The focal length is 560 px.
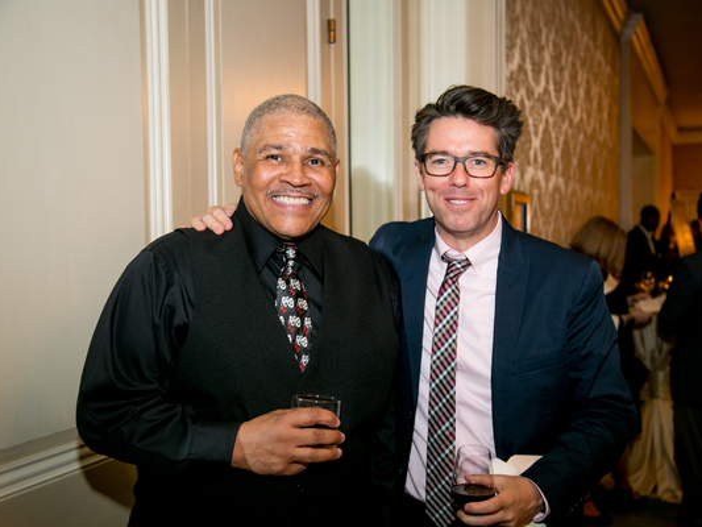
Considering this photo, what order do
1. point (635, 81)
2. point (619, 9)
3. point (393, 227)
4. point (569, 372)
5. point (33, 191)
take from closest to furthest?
point (33, 191), point (569, 372), point (393, 227), point (619, 9), point (635, 81)

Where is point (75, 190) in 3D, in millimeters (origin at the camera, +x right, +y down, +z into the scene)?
(-635, -169, 1321)

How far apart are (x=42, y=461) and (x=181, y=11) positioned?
1.21 metres

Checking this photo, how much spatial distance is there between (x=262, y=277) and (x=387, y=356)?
0.38 meters

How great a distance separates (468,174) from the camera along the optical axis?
156cm

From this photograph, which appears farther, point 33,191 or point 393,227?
point 393,227

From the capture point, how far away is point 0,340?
1.19 m

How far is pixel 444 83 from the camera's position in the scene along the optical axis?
257cm

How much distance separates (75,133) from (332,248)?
678 millimetres

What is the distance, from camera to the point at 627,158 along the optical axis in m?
6.79

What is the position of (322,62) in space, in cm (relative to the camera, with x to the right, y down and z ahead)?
(-11, -80, 225)

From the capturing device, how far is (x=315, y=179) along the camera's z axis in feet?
4.73

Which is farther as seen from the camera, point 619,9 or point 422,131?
point 619,9

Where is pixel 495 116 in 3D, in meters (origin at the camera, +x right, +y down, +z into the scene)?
(0.41, -0.41, 1.57)

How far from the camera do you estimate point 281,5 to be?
6.62ft

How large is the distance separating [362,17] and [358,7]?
54 millimetres

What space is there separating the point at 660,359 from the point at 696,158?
478 inches

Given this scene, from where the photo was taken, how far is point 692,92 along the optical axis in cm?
1006

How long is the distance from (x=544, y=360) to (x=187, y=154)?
1135mm

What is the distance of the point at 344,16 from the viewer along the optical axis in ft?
7.82

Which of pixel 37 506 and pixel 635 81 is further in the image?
pixel 635 81

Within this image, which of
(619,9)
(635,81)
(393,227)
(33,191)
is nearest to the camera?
(33,191)

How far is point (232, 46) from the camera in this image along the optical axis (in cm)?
179
